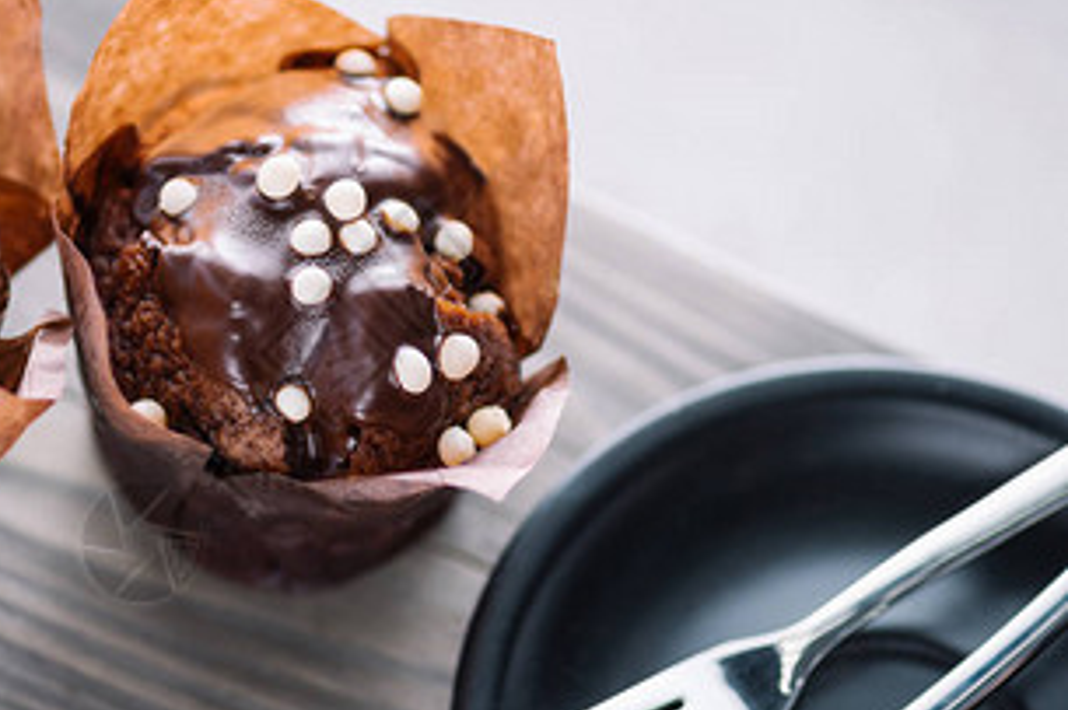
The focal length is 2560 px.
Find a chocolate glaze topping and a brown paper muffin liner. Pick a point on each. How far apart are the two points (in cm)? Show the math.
Chocolate glaze topping: at (260, 260), depth ≈ 38.2 cm
Brown paper muffin liner: at (467, 113), depth ≈ 40.4 cm
Offset across the image ≈ 4.1 cm
Depth offset = 40.4 − 38.2 = 2.2 cm
Distance = √(offset across the image² + depth offset²) = √(4.1² + 2.2²) = 4.7 cm
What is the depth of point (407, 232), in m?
0.39
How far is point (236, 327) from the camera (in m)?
0.38
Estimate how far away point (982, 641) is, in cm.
41.7
